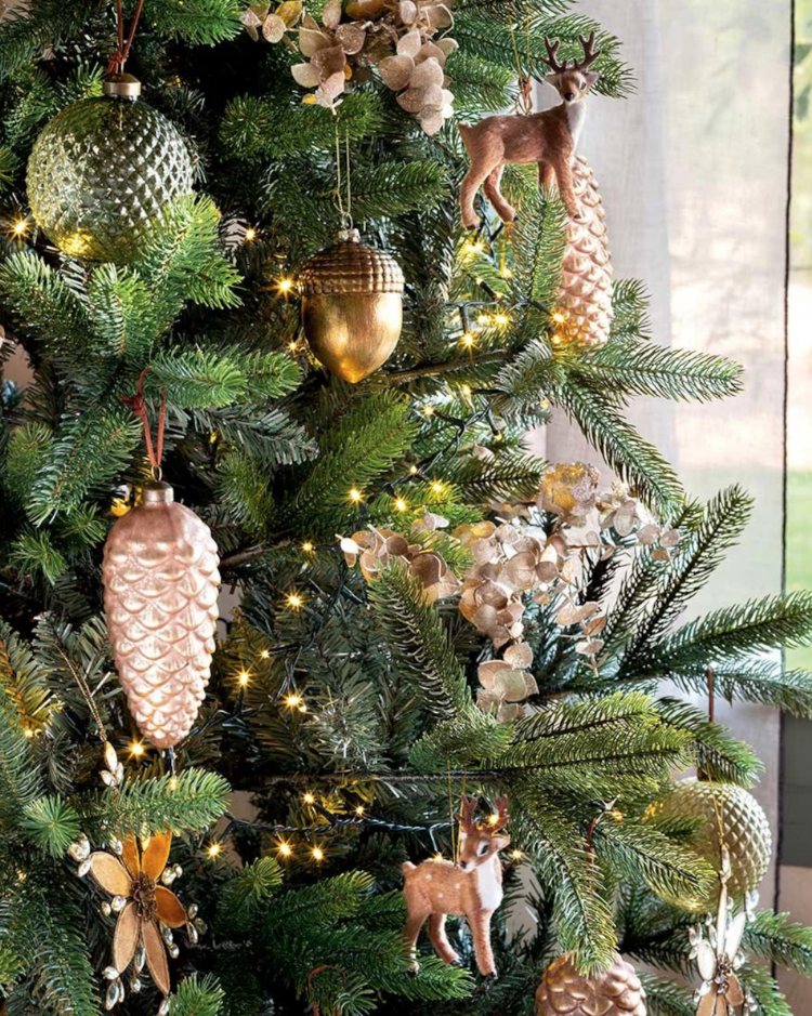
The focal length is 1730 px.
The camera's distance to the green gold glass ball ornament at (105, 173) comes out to 33.3 in.
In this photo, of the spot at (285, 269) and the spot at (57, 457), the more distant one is the spot at (285, 269).
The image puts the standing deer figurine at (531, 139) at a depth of 35.7 in.
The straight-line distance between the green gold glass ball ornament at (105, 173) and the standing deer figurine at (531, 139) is 8.8 in.
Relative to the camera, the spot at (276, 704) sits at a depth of 39.0 in.
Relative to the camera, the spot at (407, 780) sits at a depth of 37.3 in.
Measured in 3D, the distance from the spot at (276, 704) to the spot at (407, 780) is 3.7 in.
